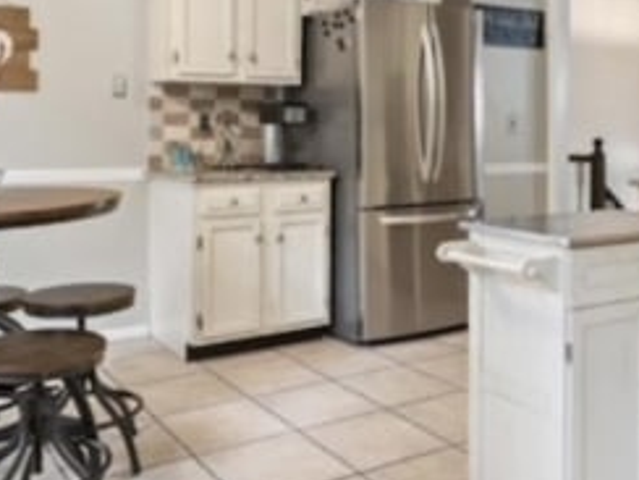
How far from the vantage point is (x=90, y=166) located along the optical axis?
13.4 ft

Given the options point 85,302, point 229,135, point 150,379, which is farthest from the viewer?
point 229,135

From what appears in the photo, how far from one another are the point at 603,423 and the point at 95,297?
177cm

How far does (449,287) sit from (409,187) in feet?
2.06

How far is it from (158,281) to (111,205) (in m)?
1.78

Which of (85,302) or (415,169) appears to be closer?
(85,302)

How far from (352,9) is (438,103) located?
2.29 feet

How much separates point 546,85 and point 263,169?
77.2 inches

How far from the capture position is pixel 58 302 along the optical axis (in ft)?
9.35

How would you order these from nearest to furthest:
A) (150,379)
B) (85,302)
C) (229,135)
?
(85,302) < (150,379) < (229,135)

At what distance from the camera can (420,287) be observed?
4.31 metres

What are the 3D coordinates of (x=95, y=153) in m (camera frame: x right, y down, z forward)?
(-1.16, -0.47, 4.09)

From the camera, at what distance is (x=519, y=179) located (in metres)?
4.95

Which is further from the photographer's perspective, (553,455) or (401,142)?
(401,142)

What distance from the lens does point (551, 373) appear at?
2029 millimetres

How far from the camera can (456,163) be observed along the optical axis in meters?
4.35

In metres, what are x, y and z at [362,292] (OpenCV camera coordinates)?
(0.23, 0.25, 4.16)

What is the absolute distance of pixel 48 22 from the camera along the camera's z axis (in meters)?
3.88

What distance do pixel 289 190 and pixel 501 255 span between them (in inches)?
85.1

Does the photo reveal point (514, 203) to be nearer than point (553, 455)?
No

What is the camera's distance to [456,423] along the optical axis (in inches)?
124

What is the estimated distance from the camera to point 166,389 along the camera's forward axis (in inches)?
141

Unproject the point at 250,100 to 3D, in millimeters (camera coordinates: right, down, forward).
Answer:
(-402, -821, 4505)
